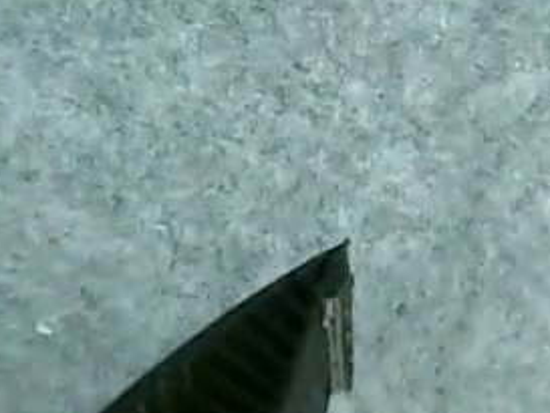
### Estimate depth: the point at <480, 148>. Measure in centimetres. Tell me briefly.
The point at <480, 148> sits about 15 centimetres away.

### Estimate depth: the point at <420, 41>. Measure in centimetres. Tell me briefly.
The point at <420, 41> sits about 14 centimetres away.

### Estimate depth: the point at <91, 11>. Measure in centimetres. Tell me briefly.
The point at <91, 11> sits about 15 centimetres away.

